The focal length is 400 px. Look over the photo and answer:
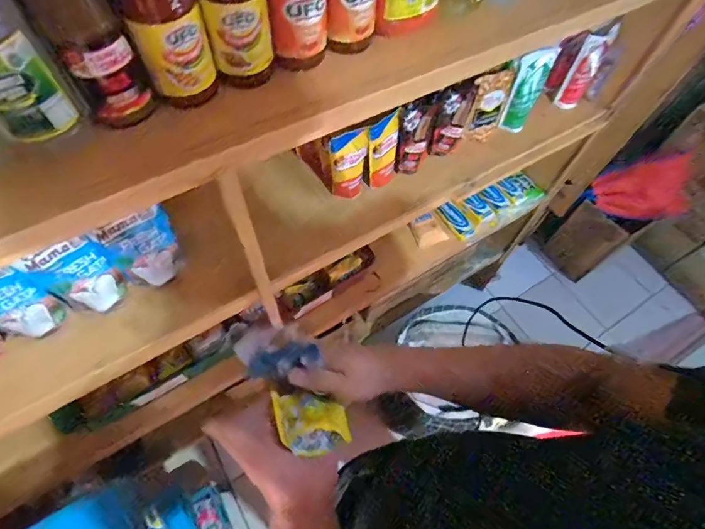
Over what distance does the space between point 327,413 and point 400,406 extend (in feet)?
0.292

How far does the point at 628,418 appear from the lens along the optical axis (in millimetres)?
383

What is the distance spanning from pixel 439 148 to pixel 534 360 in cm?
44.6

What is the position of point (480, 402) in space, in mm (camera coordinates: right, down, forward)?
(151, 163, 467)

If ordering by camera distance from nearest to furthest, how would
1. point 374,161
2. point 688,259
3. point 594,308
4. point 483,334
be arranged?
1. point 374,161
2. point 483,334
3. point 594,308
4. point 688,259

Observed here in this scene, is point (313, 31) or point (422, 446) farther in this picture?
point (422, 446)

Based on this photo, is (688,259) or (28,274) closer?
(28,274)

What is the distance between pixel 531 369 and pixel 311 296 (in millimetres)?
536

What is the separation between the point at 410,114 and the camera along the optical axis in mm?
652

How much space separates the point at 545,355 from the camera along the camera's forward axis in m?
0.431

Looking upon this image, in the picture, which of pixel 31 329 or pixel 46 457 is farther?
pixel 46 457

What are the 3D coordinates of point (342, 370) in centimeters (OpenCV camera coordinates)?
(-1.1, 12.1, 45.4)

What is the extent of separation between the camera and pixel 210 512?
1076 millimetres

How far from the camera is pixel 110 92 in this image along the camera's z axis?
330 mm

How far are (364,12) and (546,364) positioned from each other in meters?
0.413

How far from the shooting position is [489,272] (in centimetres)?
156.7

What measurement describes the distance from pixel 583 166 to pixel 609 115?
1.824ft

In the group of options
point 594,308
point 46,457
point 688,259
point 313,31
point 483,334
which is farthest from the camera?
point 688,259

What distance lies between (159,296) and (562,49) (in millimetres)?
835

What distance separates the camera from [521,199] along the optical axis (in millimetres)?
1066

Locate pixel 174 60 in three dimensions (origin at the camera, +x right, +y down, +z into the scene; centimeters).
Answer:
(-15.1, -17.3, 33.5)

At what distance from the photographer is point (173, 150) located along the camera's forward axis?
0.417m

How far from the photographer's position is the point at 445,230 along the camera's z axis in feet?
3.422
